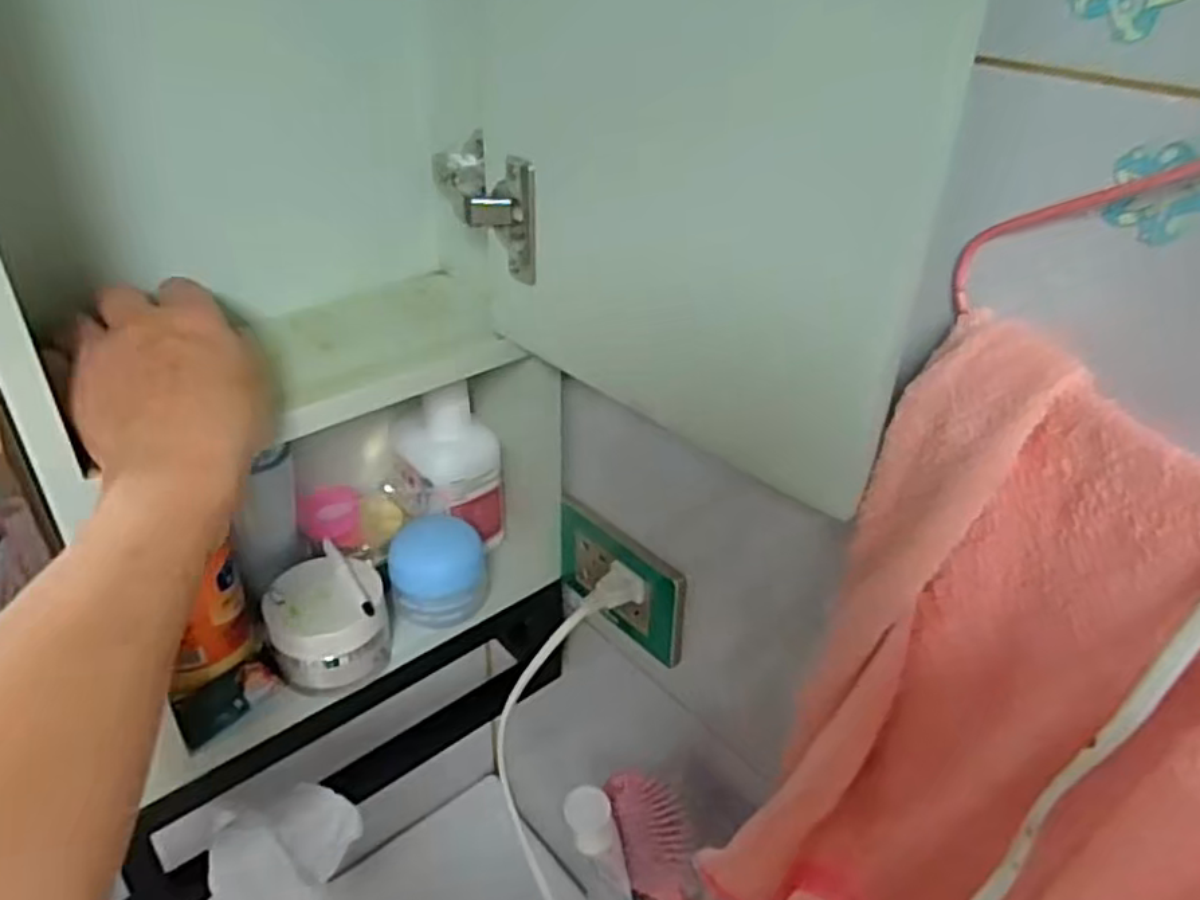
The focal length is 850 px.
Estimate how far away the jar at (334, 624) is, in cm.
50.9
